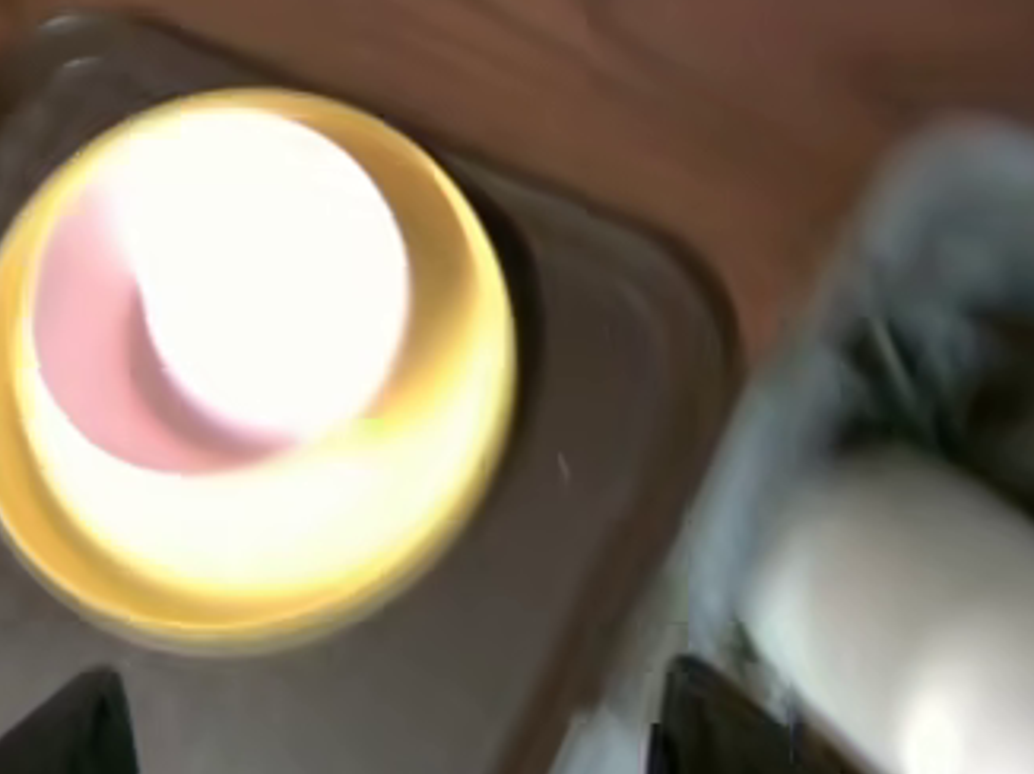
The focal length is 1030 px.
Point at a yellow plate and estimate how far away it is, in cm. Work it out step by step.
Pixel: (407, 461)
Edges: (116, 128), (358, 613)
Span in the image = √((358 − 116)² + (613 − 128)²) = 542 px
Real span ≈ 17.4 cm
Distance = focal length × real span / span in the image = 1030 × 17.4 / 542 = 33.1 cm
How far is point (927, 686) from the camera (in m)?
0.204
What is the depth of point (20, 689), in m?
0.343
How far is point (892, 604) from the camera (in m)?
0.219
